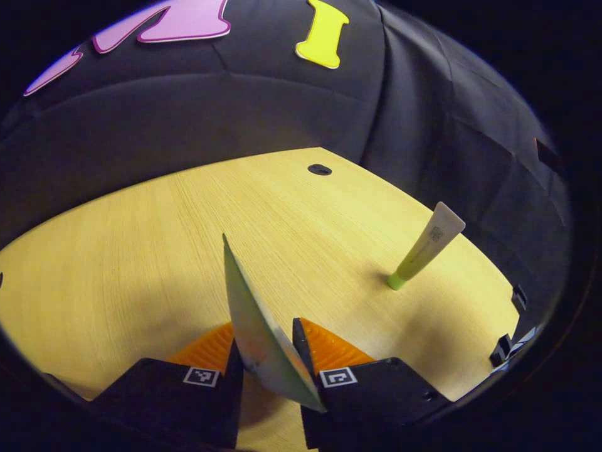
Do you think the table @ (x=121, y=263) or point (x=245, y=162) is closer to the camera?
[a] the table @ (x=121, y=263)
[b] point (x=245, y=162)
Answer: [a] the table @ (x=121, y=263)
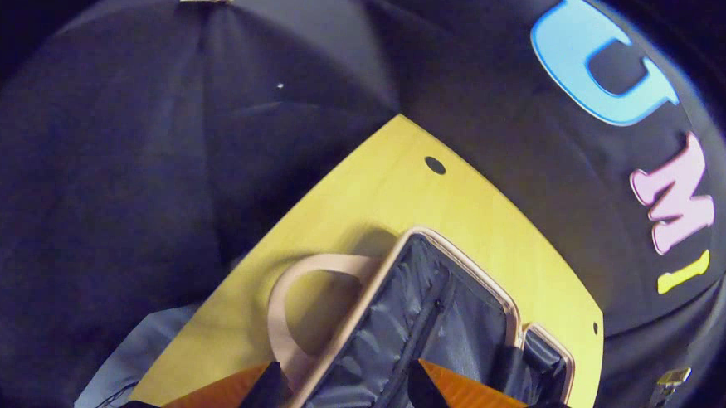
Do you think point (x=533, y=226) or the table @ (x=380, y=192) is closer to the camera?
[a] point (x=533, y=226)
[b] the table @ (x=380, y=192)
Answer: [b] the table @ (x=380, y=192)
